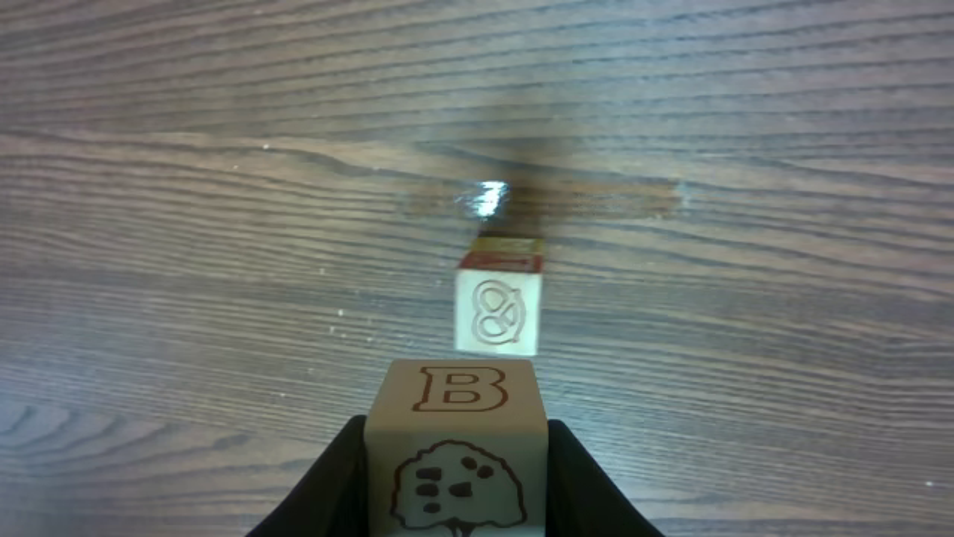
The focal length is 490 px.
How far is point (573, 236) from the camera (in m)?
0.219
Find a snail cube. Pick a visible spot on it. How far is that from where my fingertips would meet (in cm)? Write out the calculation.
Where the fingertips would meet: at (471, 444), depth ≈ 9.5 cm
Snail cube: at (501, 266), depth ≈ 17.2 cm
Forward = object depth − fingertip depth = 17.2 − 9.5 = 7.7 cm
Right of the fingertips ≈ 1.0 cm
Down from the fingertips ≈ -3.5 cm
Straight-line distance = √(forward² + right² + down²) = √(7.7² + 1.0² + (-3.5)²) = 8.5 cm
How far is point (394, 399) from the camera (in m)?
0.088
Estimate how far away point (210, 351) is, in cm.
26.5
